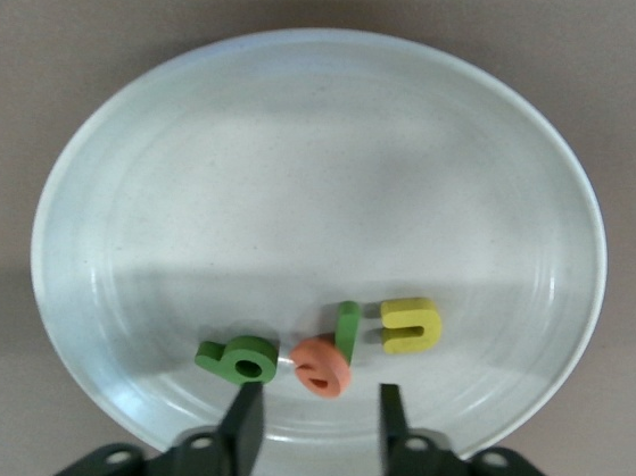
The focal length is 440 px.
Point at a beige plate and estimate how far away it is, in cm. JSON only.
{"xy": [156, 177], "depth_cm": 14.8}
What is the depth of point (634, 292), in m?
0.187
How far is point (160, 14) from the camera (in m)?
0.131
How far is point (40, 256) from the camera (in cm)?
14.1
